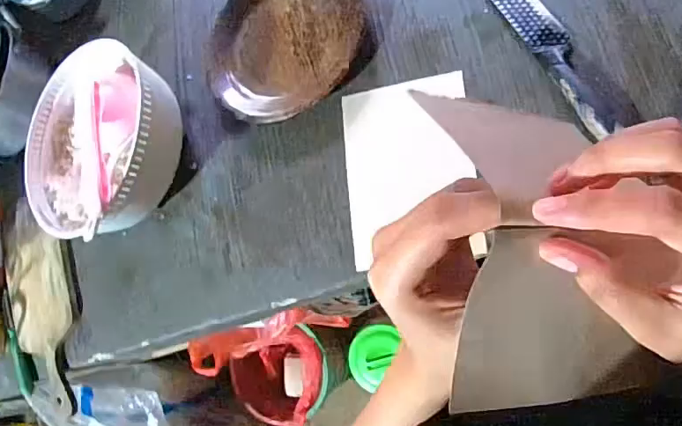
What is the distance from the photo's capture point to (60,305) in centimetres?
63.8

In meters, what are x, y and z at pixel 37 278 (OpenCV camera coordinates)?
(-0.436, 0.079, 0.671)

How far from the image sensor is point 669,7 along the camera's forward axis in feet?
1.375

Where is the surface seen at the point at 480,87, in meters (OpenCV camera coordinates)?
(0.126, -0.118, 0.484)

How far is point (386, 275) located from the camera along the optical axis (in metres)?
0.214

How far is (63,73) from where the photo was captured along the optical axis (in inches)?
22.67

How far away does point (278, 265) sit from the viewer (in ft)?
1.791

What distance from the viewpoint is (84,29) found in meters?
0.710

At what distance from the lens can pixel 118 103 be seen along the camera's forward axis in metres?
0.569

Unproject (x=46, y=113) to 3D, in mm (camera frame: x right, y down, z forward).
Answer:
(-365, -122, 579)

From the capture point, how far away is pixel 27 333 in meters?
0.667

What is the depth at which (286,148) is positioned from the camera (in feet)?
1.828
